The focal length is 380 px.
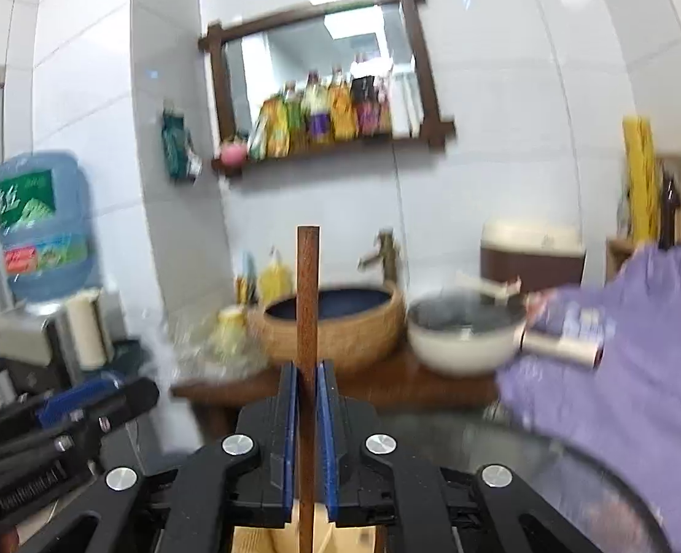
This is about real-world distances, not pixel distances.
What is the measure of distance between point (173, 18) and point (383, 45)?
698 millimetres

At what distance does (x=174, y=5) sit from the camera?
0.935m

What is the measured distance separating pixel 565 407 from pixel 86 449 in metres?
0.767

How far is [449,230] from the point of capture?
1.124 m

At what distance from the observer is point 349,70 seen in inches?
40.51

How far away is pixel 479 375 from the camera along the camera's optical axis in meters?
0.778

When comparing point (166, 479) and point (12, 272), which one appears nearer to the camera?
point (166, 479)

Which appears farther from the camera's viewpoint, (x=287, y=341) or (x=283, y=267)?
(x=283, y=267)

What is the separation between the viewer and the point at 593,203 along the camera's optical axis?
3.296 feet

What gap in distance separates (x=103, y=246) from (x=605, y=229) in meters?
1.541

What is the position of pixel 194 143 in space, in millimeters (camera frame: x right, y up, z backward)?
(-458, 428, -1091)

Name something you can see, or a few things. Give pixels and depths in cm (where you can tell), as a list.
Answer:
- round glass table (581, 496)
- wooden chopstick (306, 306): 12.1 cm

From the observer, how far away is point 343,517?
6.3 cm

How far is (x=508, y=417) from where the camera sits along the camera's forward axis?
68.1 centimetres

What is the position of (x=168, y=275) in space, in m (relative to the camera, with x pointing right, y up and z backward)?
(-0.458, 0.003, -0.938)

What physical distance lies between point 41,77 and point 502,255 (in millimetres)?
1533

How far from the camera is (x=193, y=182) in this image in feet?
3.519

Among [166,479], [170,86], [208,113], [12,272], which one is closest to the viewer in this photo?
[166,479]
